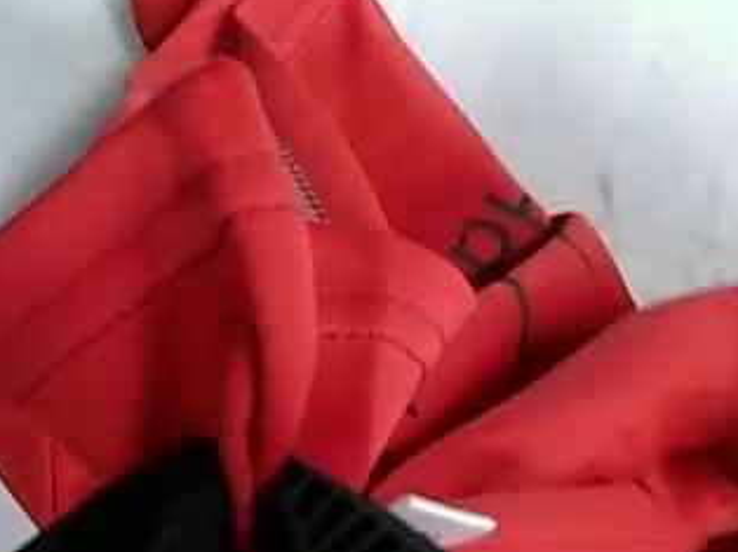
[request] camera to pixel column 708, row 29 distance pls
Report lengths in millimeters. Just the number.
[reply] 292
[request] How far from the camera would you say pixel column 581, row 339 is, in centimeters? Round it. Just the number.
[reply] 26
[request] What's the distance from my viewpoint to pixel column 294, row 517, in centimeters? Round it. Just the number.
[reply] 12
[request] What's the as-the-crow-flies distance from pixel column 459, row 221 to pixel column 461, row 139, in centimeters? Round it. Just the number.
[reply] 2
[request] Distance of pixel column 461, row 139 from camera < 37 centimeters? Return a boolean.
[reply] true
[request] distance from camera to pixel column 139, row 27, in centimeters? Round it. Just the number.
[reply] 28
